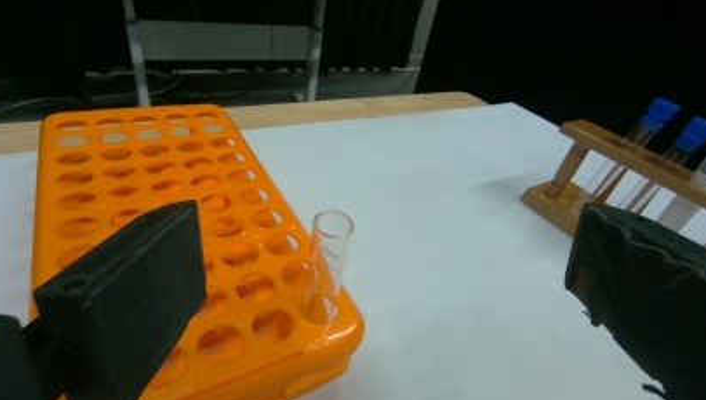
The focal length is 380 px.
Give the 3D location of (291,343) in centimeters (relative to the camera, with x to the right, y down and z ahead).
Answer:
(-2.6, 6.0, 15.7)

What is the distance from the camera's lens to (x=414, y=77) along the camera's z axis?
101.94 inches

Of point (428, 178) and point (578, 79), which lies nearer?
point (428, 178)

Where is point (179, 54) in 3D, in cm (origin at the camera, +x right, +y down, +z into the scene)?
(-70.0, -58.8, 151.8)

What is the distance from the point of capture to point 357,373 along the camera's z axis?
0.201m

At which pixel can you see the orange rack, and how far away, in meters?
[155, 183], 0.224 meters

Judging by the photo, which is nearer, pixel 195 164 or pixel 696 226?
pixel 195 164

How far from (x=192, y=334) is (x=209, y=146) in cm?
15.2

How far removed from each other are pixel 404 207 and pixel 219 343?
20.8cm

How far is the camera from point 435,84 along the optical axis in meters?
1.502

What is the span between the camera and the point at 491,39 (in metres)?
1.231

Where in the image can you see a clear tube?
(327,263)

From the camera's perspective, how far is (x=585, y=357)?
0.773 ft

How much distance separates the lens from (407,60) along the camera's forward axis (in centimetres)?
258.0

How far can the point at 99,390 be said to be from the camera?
58 mm

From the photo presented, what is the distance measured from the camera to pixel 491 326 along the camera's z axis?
9.57 inches

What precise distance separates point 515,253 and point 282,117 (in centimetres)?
31.2

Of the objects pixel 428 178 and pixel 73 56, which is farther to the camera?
pixel 73 56

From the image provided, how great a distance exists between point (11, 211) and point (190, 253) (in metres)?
0.257
